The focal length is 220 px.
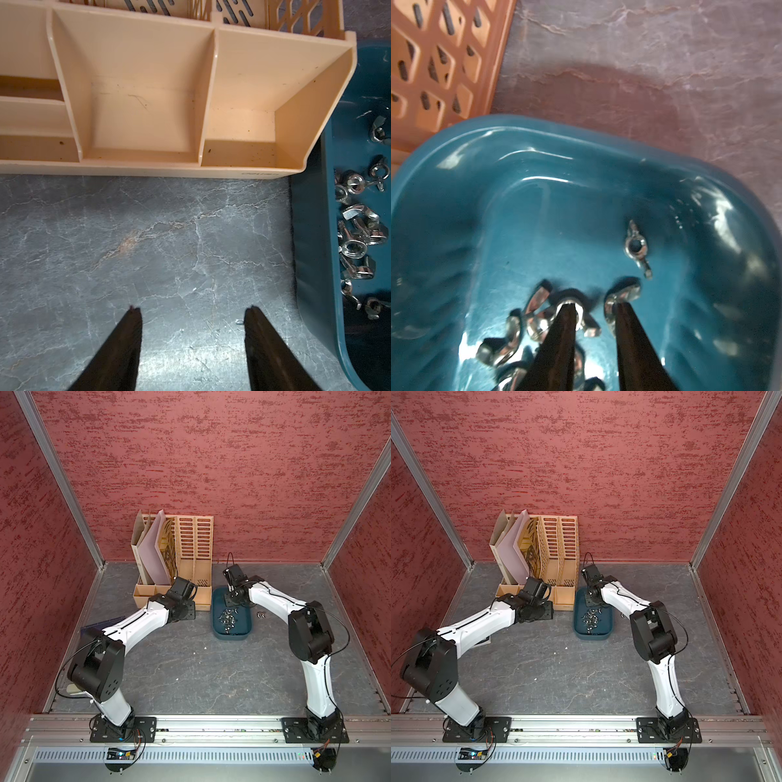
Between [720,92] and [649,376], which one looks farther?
[720,92]

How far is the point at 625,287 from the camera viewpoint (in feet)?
0.480

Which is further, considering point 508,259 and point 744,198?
point 508,259

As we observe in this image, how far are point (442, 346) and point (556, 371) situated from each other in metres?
0.112

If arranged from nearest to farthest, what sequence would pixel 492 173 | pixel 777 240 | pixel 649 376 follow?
pixel 649 376, pixel 777 240, pixel 492 173

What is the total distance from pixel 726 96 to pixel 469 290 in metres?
0.210

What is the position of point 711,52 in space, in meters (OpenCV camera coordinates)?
(0.087, -0.092, 0.148)

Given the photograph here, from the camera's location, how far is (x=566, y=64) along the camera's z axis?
150mm

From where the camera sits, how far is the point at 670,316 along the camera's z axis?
145 mm

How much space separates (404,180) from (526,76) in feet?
0.328

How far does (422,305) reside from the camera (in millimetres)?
116

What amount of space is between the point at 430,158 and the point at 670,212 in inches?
5.20

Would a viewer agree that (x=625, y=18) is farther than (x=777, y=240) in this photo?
Yes

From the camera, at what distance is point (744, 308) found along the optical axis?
9.8cm

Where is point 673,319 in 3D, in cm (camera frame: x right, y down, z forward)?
(5.7, 7.6, 14.5)

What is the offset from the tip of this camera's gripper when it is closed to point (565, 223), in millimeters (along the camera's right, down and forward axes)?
(-17, -32, 51)

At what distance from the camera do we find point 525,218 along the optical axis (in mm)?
146

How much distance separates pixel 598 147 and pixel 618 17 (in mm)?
117

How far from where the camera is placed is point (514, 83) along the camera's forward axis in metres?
0.150

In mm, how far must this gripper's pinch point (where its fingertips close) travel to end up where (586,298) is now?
53

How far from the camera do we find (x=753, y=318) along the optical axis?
93 millimetres

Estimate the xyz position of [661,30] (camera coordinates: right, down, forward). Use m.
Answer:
(0.052, -0.107, 0.149)

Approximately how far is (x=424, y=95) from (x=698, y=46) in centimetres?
16.8

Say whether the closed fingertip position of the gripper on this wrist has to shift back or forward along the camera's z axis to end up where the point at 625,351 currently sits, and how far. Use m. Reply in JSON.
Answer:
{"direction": "back", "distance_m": 0.023}

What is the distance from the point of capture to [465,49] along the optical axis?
117mm

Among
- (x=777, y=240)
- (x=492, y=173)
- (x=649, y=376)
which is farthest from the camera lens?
(x=492, y=173)

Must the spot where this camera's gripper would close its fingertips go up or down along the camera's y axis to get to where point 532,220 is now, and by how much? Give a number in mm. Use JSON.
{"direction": "up", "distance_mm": 34}
